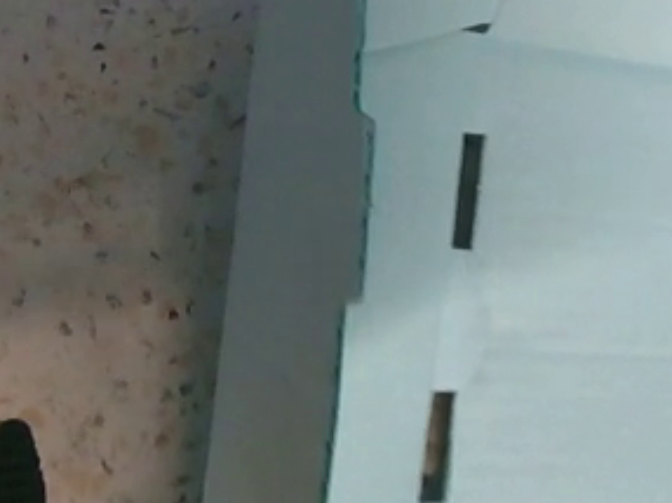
Camera distance of the surface at (250, 403)? Answer in m.

0.146

How far is the surface at (386, 271) from where the picture was taken? Answer in m.

0.157

Give me the range from the camera to the surface at (633, 262). Answer in m.

0.175

